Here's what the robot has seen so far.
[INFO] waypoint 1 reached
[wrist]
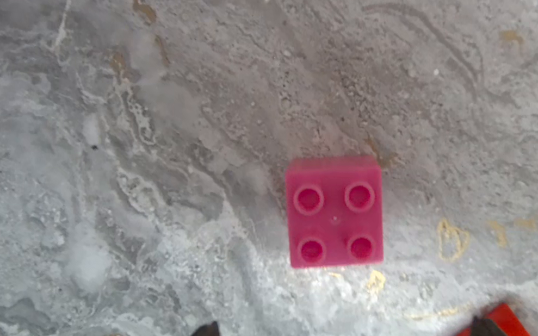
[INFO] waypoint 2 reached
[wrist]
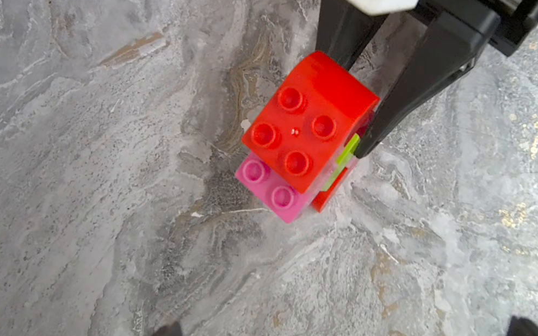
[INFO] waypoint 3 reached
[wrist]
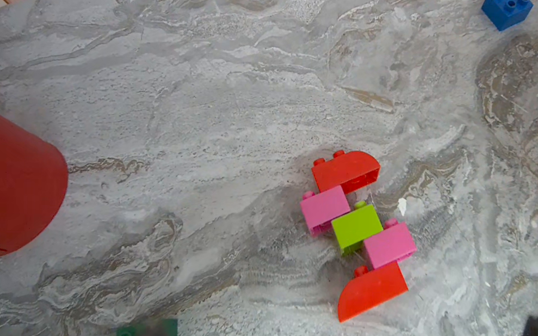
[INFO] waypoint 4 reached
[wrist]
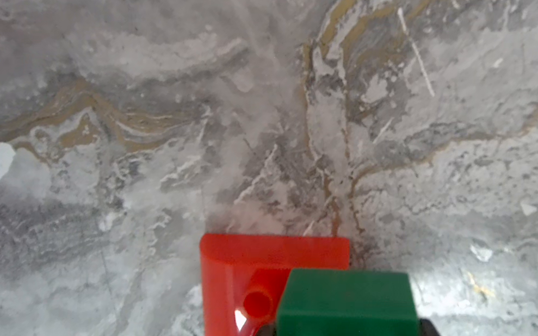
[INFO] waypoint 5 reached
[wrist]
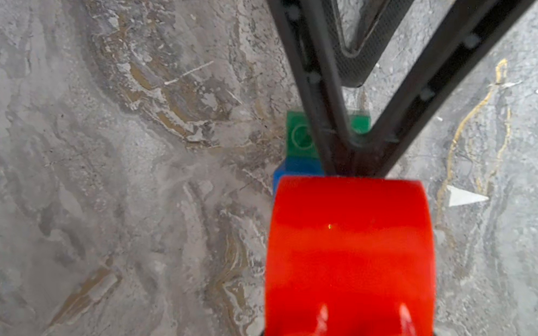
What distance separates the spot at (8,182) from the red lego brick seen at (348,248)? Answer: ~20.9 centimetres
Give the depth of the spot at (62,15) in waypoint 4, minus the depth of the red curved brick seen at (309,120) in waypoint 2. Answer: -3.0 centimetres
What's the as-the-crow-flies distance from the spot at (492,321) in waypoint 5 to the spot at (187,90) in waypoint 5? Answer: ~18.5 centimetres
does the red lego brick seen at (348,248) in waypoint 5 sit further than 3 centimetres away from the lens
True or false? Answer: True
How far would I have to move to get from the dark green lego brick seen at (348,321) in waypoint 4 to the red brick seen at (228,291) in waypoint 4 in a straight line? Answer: ~4.2 centimetres
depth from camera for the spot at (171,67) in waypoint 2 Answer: ~26.3 centimetres
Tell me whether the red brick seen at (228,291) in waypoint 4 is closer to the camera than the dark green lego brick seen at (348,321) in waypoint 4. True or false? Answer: False
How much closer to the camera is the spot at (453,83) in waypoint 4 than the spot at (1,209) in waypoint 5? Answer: 12.9 centimetres
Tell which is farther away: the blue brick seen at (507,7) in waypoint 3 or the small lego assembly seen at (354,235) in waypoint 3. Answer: The blue brick
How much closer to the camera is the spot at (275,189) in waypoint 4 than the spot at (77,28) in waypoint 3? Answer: 27.8 centimetres
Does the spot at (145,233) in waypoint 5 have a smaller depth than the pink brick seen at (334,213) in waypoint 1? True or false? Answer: False
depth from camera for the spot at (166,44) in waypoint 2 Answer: ~26.4 centimetres
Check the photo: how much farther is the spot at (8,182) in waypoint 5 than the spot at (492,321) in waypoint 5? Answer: ~4.9 centimetres
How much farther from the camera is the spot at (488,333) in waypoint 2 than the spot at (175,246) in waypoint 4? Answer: 7.4 centimetres
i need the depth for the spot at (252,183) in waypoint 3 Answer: ~30.7 centimetres
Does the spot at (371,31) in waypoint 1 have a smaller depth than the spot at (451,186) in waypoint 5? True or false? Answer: True
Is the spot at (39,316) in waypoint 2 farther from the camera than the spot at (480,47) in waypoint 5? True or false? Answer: True
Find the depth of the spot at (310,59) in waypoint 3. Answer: ~33.6 centimetres
